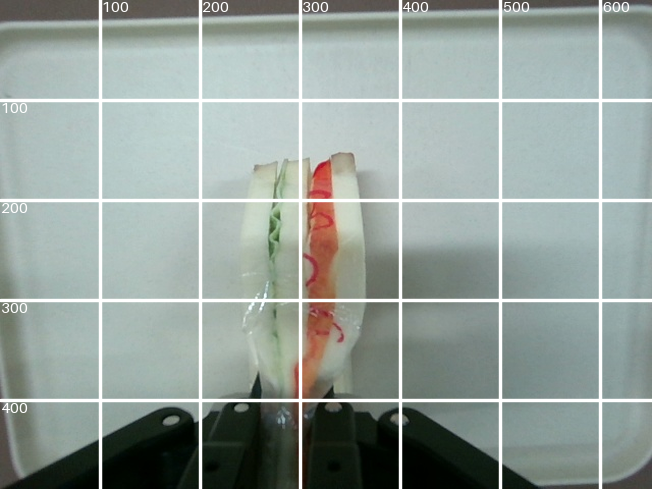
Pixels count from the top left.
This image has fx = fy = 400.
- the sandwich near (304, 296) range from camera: 135 mm
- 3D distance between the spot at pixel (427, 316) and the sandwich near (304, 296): 119 mm
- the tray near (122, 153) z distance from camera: 215 mm
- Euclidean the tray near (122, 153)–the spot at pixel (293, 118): 96 mm
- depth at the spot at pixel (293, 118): 215 mm
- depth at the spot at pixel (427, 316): 231 mm
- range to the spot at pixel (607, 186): 224 mm
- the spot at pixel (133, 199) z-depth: 219 mm
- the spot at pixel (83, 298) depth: 226 mm
